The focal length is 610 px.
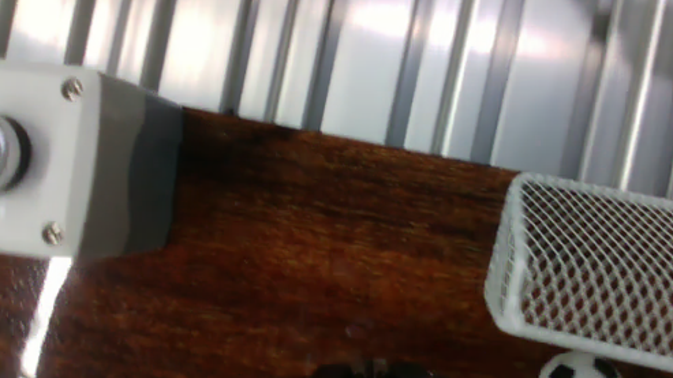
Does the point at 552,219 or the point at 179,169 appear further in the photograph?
the point at 179,169

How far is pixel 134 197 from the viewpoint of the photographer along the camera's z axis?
25.7 centimetres

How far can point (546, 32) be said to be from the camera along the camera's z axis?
276mm

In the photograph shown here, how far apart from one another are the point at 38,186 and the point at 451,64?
17.6 cm

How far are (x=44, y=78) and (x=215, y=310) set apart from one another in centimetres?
12.4

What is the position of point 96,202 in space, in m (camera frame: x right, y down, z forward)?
(-0.086, 0.005, 0.230)

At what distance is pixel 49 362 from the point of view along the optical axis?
0.303 m

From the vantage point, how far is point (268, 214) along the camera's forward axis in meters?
0.289

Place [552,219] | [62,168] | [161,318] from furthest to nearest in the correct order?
[161,318] > [552,219] > [62,168]

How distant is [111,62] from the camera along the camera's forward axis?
30.7 cm

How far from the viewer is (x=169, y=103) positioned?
0.283 m

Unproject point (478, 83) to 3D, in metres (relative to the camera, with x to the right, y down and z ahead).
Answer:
(0.065, -0.048, 0.280)

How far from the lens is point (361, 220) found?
28.2cm

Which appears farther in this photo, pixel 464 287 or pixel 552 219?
pixel 464 287

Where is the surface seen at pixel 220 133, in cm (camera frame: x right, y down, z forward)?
(-5.4, -2.6, 29.5)

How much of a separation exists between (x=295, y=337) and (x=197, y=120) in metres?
0.111

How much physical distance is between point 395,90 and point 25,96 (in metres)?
0.149

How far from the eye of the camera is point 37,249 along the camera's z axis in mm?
226

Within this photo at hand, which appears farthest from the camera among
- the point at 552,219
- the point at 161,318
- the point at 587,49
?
the point at 161,318

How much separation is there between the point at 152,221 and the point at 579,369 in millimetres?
197

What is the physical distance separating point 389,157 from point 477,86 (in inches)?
2.03

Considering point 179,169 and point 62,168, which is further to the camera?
point 179,169

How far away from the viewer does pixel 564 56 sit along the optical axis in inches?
10.80
